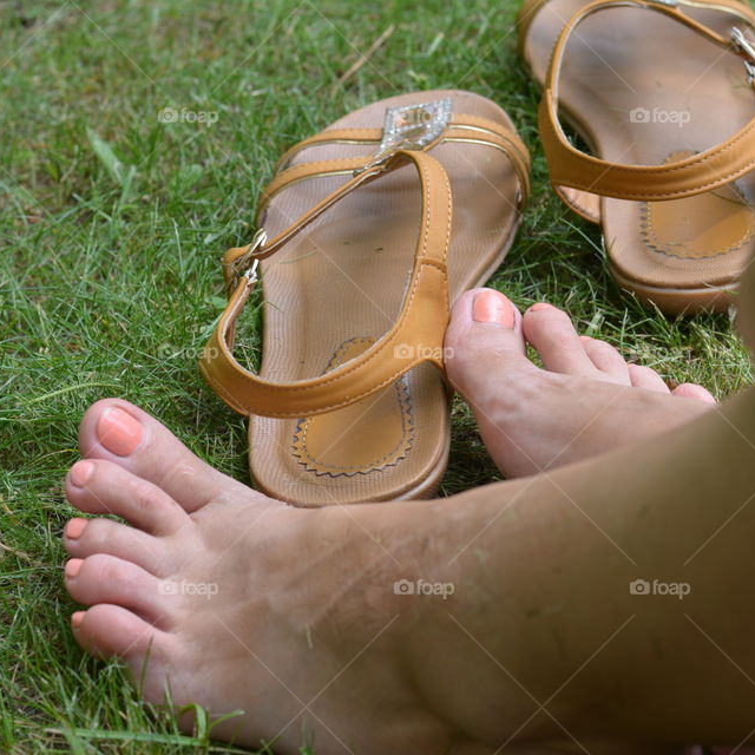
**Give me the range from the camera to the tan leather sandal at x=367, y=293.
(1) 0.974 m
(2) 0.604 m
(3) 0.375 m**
2

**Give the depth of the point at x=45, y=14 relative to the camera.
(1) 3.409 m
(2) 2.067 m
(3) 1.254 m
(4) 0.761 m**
4

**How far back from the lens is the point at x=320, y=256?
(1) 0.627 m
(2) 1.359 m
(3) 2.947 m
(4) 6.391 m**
1

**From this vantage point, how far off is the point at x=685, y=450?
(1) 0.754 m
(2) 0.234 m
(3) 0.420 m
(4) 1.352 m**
3

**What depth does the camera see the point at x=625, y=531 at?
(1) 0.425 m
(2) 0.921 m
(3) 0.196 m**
1

